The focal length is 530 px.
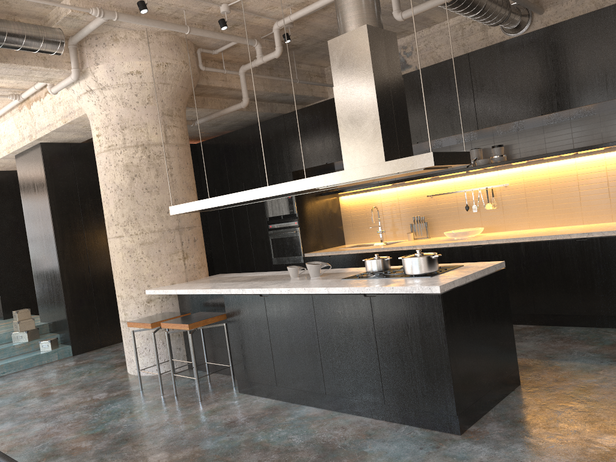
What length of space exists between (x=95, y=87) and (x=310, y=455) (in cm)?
439

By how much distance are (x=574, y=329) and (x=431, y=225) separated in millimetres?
2598

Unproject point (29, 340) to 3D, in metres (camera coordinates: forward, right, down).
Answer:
(7.41, -3.87, 1.52)

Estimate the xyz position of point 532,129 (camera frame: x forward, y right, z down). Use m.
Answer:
(6.46, 2.71, -1.23)

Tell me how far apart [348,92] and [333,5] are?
2529 millimetres

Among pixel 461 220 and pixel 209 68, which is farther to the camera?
pixel 461 220

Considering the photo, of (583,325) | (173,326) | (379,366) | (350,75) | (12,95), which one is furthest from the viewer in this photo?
(12,95)

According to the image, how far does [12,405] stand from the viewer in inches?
213

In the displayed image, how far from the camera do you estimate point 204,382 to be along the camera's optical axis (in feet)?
17.3

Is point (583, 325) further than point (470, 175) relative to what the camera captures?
No

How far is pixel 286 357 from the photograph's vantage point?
170 inches

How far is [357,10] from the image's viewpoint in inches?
153

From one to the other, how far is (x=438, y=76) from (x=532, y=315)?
285 centimetres

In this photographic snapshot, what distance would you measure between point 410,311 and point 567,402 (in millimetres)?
1274

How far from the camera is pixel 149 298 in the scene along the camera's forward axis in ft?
19.1

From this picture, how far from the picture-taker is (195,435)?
3.95 m

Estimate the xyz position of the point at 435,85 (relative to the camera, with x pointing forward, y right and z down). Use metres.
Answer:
(6.14, 1.47, -1.67)

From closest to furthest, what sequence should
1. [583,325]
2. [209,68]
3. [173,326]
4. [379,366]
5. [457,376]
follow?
1. [457,376]
2. [379,366]
3. [173,326]
4. [583,325]
5. [209,68]

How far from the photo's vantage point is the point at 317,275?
4.67 metres

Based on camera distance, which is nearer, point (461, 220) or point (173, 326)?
point (173, 326)

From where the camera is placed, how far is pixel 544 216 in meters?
6.47

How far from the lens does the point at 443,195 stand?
7350mm

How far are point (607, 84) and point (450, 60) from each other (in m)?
1.66
